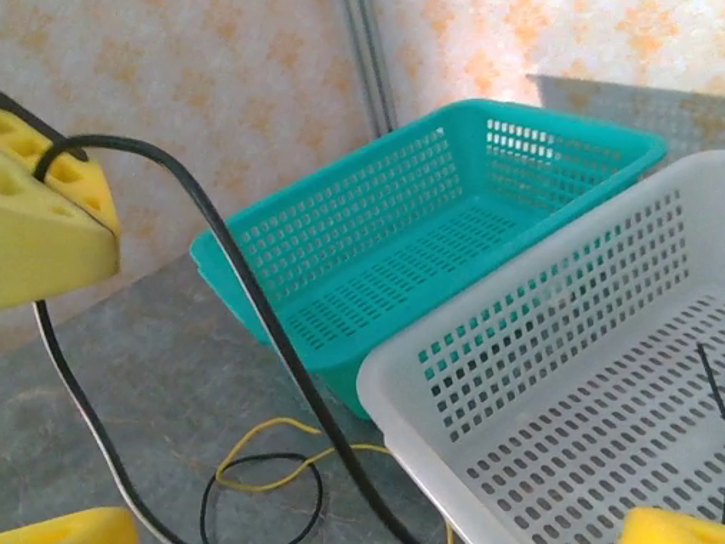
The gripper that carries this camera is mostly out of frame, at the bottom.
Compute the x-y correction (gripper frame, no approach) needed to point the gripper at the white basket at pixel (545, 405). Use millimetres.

right by 122 mm and down by 160 mm

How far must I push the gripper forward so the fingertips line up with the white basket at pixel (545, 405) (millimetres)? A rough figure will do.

271 mm

